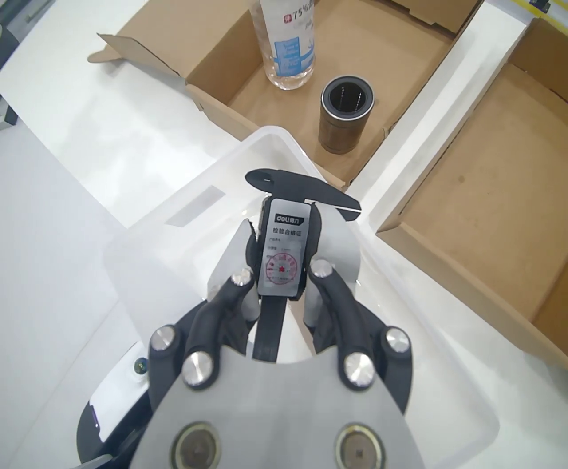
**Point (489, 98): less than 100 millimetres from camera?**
no

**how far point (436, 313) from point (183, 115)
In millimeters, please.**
415 millimetres

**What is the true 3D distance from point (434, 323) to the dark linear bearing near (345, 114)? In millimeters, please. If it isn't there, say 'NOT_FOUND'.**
243 millimetres

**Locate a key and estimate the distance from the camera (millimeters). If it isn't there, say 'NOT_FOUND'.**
NOT_FOUND

